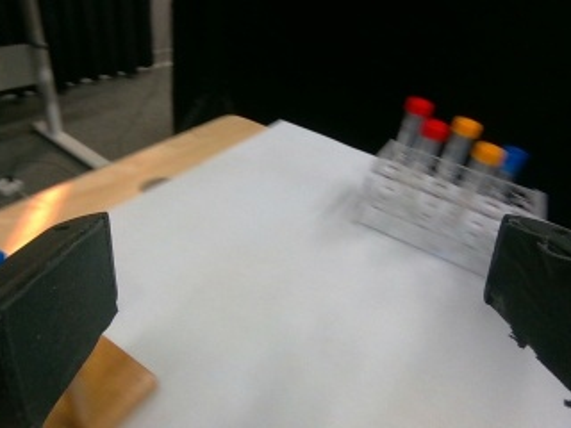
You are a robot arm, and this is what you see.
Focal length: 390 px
depth at the spot at pixel x=493, y=156:
0.34 m
true distance the spot at pixel x=432, y=59 to the spot at pixel x=104, y=318:
0.94 m
nearest pick (the spot at pixel x=329, y=309, the spot at pixel x=104, y=318):
The spot at pixel x=104, y=318
3D distance between the spot at pixel x=329, y=309 and the spot at pixel x=388, y=209:
0.15 m
the spot at pixel x=352, y=104 depth from viewpoint:
1.07 m
